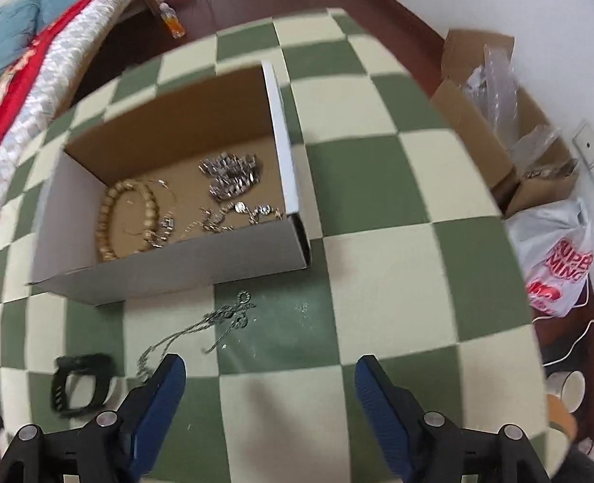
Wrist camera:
range to point x=75, y=377 - 18 centimetres.
camera depth of point x=250, y=447 - 15 centimetres.
range to point x=231, y=217 - 21 centimetres.
